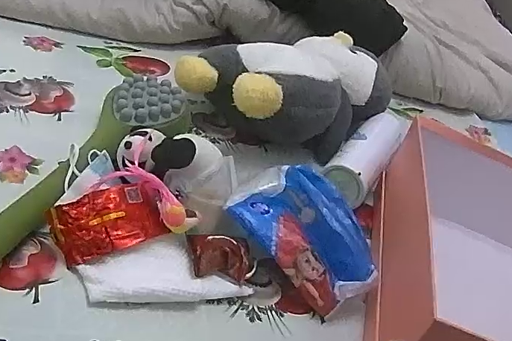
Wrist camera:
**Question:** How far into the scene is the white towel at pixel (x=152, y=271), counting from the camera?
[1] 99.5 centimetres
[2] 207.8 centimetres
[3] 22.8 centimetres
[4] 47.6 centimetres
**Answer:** 4

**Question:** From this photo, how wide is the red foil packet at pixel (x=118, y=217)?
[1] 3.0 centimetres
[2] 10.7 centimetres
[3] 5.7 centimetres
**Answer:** 3

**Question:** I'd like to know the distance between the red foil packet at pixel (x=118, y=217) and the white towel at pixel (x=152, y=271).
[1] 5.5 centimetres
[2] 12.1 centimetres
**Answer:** 1

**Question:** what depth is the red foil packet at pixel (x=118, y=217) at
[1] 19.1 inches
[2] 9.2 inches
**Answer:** 1

